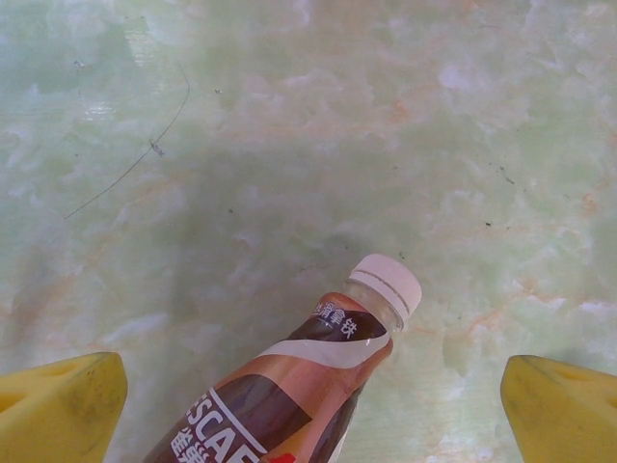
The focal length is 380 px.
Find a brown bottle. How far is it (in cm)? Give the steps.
Pixel: (283, 409)
Opposite edges: (265, 352), (342, 442)
Apparent span = √((342 - 265)² + (442 - 352)²) = 118 px
True span ≈ 4.3 cm
Depth = focal length × true span / apparent span = 380 × 4.3 / 118 = 13.8 cm
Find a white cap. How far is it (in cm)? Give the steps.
Pixel: (378, 272)
Opposite edges: (361, 260), (417, 304)
Apparent span = √((417 - 361)² + (304 - 260)²) = 71 px
True span ≈ 3.1 cm
Depth = focal length × true span / apparent span = 380 × 3.1 / 71 = 16.6 cm
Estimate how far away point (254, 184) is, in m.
0.195
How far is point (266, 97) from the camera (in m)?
0.206
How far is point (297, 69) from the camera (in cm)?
21.1
